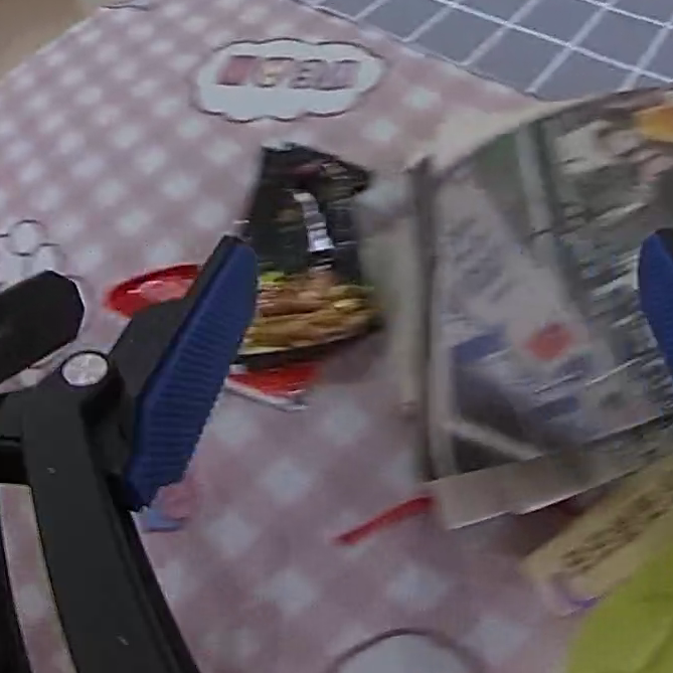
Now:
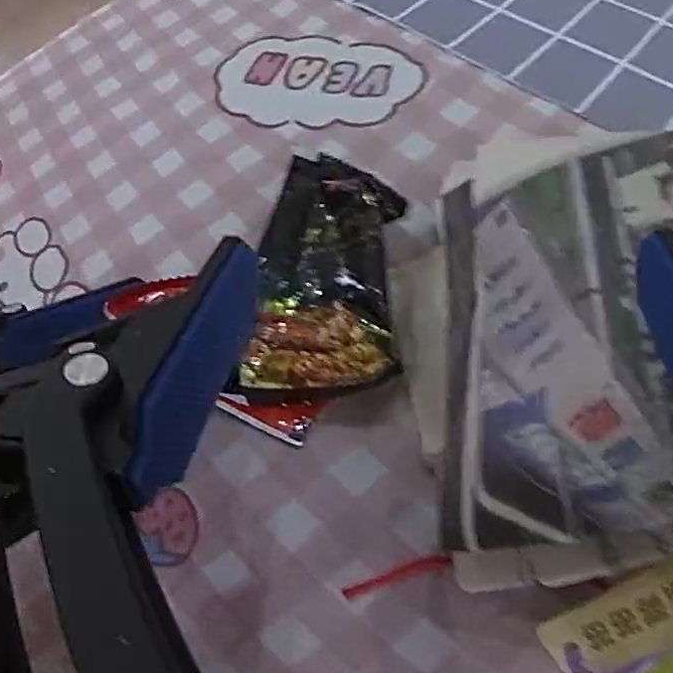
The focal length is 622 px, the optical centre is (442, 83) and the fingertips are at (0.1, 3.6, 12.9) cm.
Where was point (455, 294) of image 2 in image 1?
[421, 254]
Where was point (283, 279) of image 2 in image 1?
[264, 258]
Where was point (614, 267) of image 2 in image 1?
[559, 210]
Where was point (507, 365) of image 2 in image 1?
[470, 305]
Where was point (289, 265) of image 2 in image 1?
[268, 243]
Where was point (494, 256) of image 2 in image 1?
[454, 216]
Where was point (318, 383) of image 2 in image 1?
[304, 342]
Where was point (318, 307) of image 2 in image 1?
[297, 276]
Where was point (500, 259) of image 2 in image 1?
[459, 217]
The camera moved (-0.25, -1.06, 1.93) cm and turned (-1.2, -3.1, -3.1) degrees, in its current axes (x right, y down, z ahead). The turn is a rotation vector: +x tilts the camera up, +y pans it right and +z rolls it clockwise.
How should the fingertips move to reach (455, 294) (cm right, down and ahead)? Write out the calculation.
Same point in image 1: (421, 254)
Lens distortion: small
With the camera's turn undone = (421, 254) rotated by (1.2, 3.1, 3.1) degrees = (446, 239)
Parallax in y = 239 - 294 = -55 px
Pixels from centre = 239 - 83 = 156 px
Depth = (focal length * move down - pixels from centre * move ahead) / parallax = (622 * (-1.06) - 156 * 1.93) / (-55) = (-659.32 - 301.08) / (-55) = -960.4 / (-55) = 17.5 cm
Right of the camera: about 0.4 cm
Down from the camera: about 6.2 cm
Offset = (right, down, depth) - fingertips = (0.4, 6.2, 17.5) - (0.1, 3.6, 12.9) = (0.3, 2.6, 4.6) cm
Between the fingers? no
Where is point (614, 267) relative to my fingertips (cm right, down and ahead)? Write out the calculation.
Same point in image 1: (559, 210)
Lens distortion: too large to triangulate
Depth: about 13.3 cm
Right of the camera: about 3.9 cm
Down from the camera: about 4.2 cm
Offset = (right, down, depth) - fingertips = (3.9, 4.2, 13.3) - (0.1, 3.6, 12.9) = (3.8, 0.6, 0.4) cm
Between the fingers? maybe
